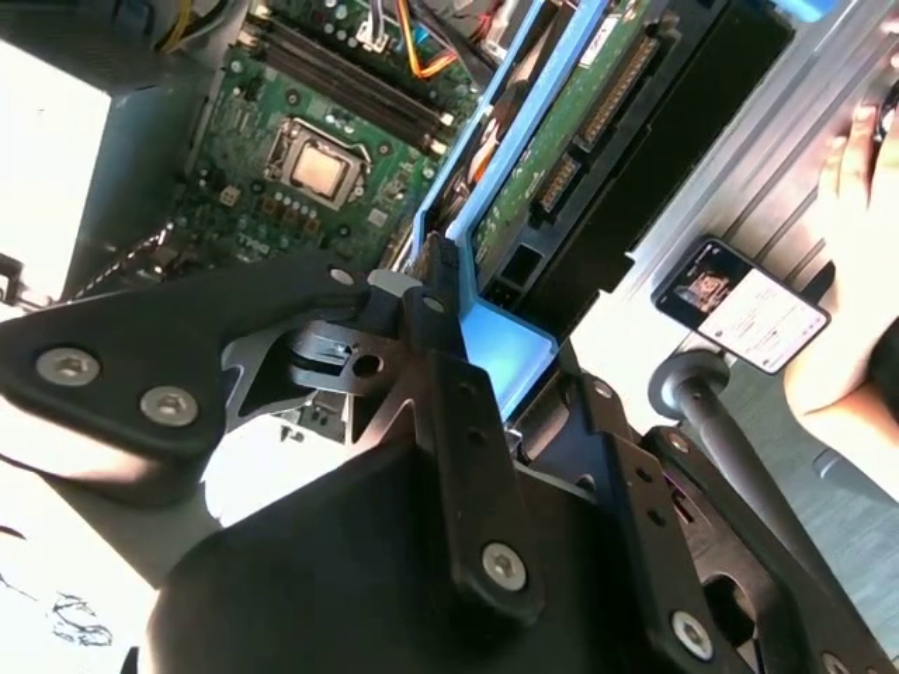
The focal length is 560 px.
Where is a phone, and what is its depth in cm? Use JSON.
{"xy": [743, 301], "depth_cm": 49.9}
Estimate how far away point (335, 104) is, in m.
0.41
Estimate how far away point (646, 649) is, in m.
0.07
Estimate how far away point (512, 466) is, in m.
0.08
